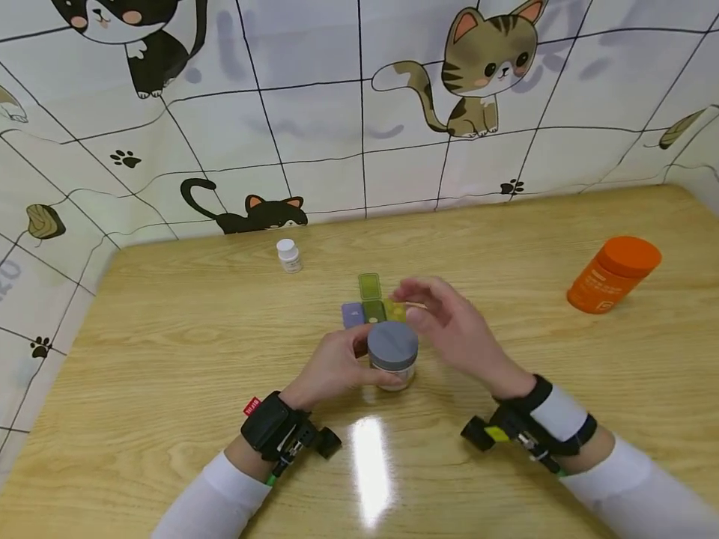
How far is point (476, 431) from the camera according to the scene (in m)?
0.352

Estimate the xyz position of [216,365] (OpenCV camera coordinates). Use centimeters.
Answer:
(-19.6, 14.7, 46.8)

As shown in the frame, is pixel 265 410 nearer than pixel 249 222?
Yes

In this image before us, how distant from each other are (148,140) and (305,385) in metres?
0.387

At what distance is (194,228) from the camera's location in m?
0.633

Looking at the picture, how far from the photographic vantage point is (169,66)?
13.77 inches

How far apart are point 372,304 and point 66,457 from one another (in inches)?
17.50

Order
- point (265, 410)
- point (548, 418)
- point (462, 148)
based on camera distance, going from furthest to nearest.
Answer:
point (462, 148)
point (265, 410)
point (548, 418)

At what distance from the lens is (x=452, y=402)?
0.430 metres

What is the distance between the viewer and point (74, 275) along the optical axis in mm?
514

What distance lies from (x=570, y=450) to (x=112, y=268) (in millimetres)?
695

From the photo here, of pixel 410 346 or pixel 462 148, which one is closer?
pixel 410 346

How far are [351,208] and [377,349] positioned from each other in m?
0.324

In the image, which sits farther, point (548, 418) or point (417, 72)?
point (417, 72)

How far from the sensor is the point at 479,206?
25.16 inches

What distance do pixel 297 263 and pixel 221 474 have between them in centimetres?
32.9

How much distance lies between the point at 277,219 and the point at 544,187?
0.435m

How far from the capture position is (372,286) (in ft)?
1.662

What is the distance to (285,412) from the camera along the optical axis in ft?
1.094

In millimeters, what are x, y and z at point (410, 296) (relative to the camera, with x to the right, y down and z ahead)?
(53, 32, 384)

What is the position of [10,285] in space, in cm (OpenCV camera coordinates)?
(-45.6, 2.3, 41.3)

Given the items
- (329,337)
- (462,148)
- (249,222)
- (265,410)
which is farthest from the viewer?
(249,222)

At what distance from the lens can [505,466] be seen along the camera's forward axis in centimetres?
38.0
